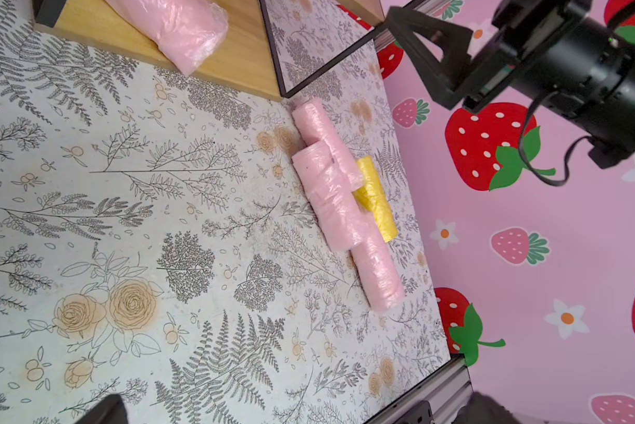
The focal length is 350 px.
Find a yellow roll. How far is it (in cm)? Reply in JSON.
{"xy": [369, 195], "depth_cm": 54.0}
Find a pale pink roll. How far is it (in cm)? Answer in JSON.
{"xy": [313, 123], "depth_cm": 48.6}
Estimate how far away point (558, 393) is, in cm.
61.3
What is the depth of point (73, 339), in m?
0.251
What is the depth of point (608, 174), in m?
0.580
